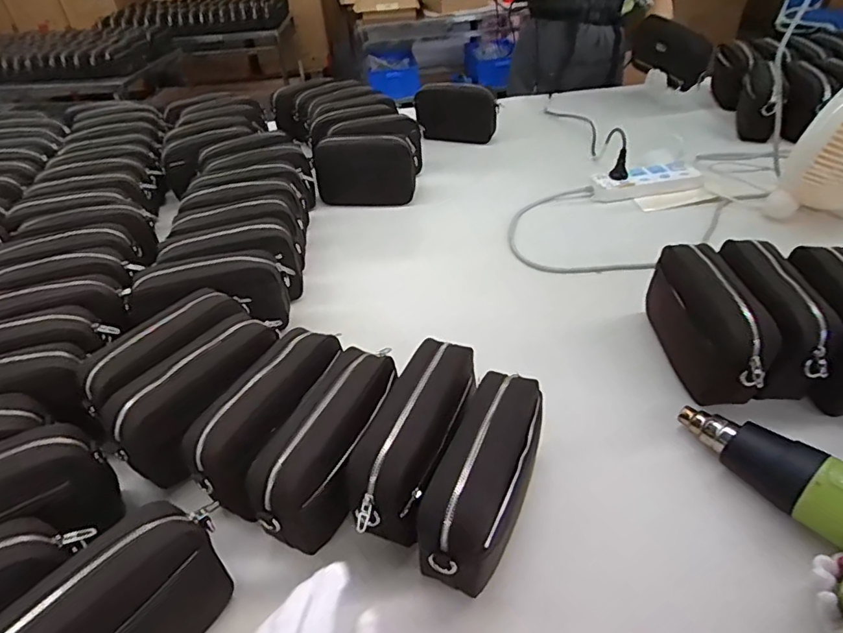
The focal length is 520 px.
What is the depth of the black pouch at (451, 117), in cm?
118.5
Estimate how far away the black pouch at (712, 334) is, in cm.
62.8
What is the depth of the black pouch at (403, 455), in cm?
51.9
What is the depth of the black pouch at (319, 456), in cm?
52.0
